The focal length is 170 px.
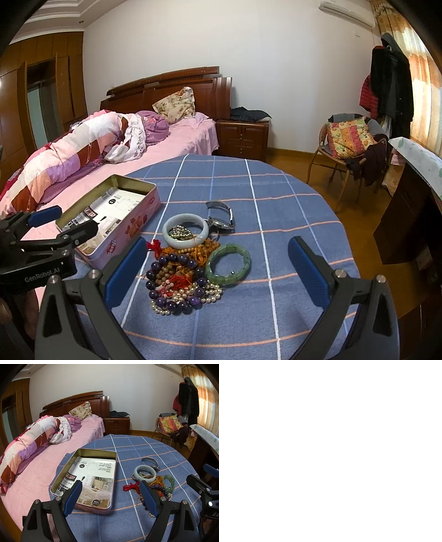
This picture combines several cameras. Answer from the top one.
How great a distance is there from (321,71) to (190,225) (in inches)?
84.67

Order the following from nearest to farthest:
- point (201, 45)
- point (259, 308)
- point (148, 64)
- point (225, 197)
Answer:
point (259, 308) < point (225, 197) < point (201, 45) < point (148, 64)

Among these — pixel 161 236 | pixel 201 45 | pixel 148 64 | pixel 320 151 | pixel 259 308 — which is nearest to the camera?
pixel 259 308

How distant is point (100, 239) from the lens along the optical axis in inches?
10.07

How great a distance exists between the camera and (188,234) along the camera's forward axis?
0.874ft

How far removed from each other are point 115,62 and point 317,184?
3.186 metres

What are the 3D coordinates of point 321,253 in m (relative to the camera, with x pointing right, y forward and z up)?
(0.166, 0.213, -0.101)

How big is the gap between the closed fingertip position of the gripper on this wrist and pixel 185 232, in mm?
154

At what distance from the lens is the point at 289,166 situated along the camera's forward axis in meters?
1.760

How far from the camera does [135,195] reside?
36.3 cm

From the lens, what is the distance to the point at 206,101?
5.447 ft

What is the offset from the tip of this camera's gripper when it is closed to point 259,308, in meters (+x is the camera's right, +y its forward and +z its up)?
(0.053, 0.036, -0.108)

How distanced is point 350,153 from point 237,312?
131.9 centimetres

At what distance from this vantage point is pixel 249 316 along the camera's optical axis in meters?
0.158

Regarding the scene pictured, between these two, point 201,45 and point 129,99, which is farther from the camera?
point 129,99

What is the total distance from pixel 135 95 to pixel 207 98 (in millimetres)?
1028

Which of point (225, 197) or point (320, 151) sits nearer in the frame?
point (225, 197)

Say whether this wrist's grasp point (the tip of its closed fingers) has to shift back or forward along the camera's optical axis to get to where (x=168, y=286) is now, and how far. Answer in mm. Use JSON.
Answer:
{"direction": "forward", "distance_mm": 55}

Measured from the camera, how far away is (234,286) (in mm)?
198

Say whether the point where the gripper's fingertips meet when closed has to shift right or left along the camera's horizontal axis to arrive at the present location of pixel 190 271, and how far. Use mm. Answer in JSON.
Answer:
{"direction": "left", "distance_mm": 33}

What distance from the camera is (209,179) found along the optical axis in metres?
0.418

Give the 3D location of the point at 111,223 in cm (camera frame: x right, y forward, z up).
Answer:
(-21.0, 29.2, -7.0)

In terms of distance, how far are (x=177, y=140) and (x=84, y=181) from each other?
2.359 ft

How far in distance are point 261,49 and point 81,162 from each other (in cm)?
202.4

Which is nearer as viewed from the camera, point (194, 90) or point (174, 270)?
point (174, 270)

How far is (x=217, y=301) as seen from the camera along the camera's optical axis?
0.593ft

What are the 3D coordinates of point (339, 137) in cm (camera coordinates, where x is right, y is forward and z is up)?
(99.1, 104.6, 41.4)
